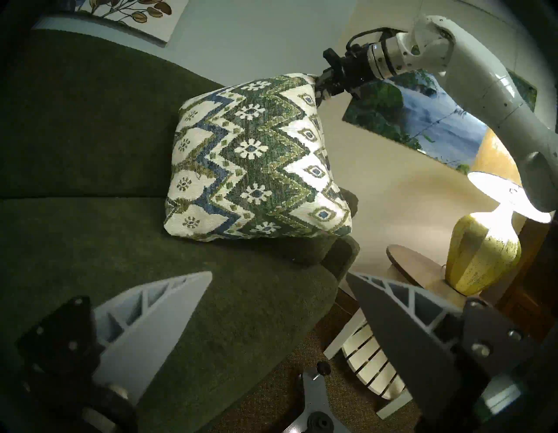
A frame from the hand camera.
20 cm: is the spot at 128,114 farther than that from the camera?
(1) Yes
(2) No
(1) Yes
Tell me the distance between the camera and the spot at 304,323.
(1) 68.1 cm
(2) 48.3 cm
(2) 48.3 cm
In three-dimensional space, how far apart are the spot at 147,137 and the spot at 354,59?
(1) 57.1 cm
(2) 28.5 cm
(1) 57.1 cm
Is it the spot at 287,312 or the spot at 147,137 that's farther from the camera?
(1) the spot at 147,137
(2) the spot at 287,312
(1) the spot at 147,137
Please tell me the depth of the spot at 354,59 as seen from the camera.
(1) 9.6 cm
(2) 4.8 cm
(3) 39.4 cm
(4) 19.5 cm
(3) 39.4 cm
